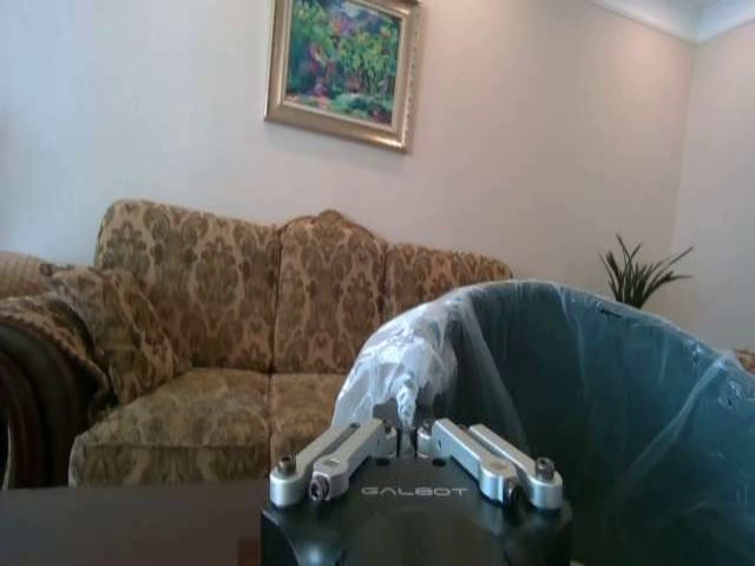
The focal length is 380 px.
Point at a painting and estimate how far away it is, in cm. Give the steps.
Location: (345, 53)
Endpoints: (271, 65), (413, 76)
Span in the image = √((413 − 271)² + (76 − 65)²) = 142 px
Real span ≈ 80.1 cm
Depth = focal length × real span / span in the image = 380 × 80.1 / 142 = 214.4 cm
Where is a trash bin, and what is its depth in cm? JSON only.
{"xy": [598, 388], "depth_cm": 27.1}
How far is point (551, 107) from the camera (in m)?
2.550
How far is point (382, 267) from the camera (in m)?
2.003
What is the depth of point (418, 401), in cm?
21.1
